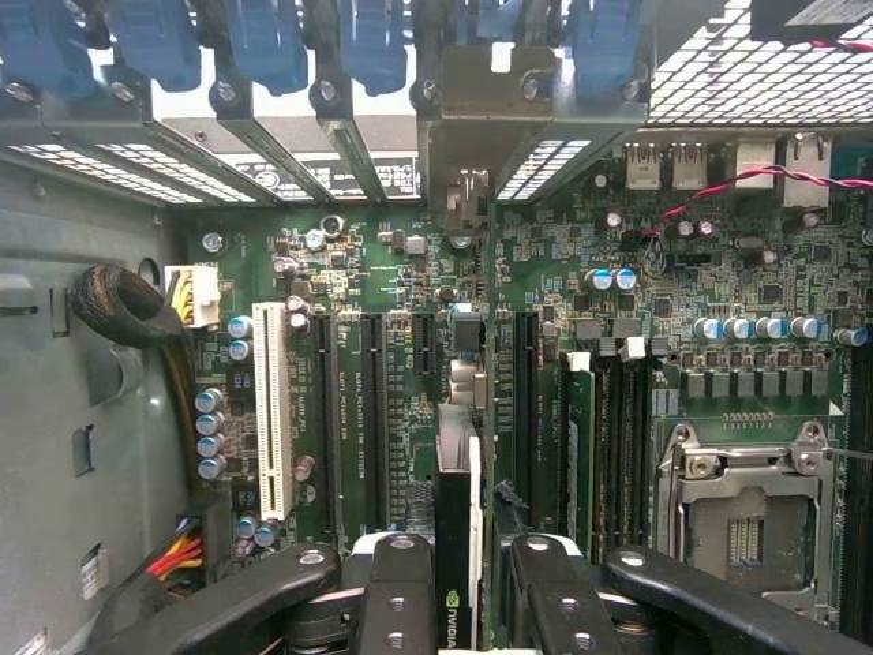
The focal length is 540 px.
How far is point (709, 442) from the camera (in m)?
0.225
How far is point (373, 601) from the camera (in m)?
0.084
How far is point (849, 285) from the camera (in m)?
0.222
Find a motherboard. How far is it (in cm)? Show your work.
Pixel: (647, 367)
Opposite edges: (196, 351), (849, 400)
Apparent span = sqrt((849 - 196)^2 + (400 - 351)^2) = 655 px
Real span: about 27.4 cm
Distance from the camera = focal length * real span / apparent span = 540 * 27.4 / 655 = 22.6 cm
